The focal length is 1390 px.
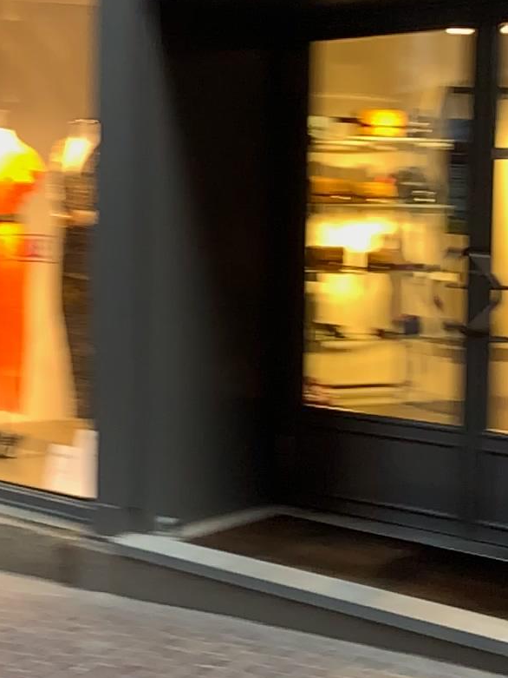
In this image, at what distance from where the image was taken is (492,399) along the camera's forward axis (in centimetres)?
472

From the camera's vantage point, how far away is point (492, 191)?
4623 millimetres

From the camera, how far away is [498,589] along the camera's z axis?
16.1 ft

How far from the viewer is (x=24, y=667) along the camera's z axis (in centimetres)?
463
